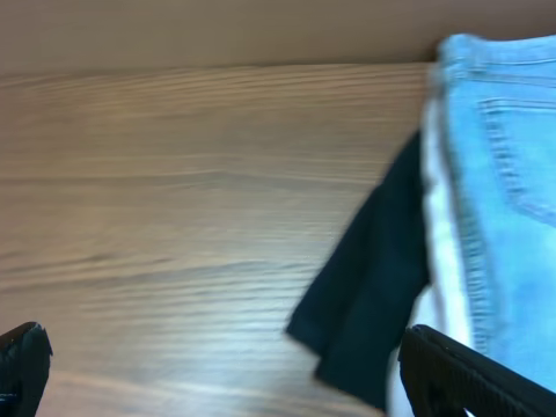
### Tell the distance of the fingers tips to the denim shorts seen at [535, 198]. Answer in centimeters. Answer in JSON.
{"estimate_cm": 32.7}

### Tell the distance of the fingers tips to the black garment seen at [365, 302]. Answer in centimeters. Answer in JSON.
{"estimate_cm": 27.9}

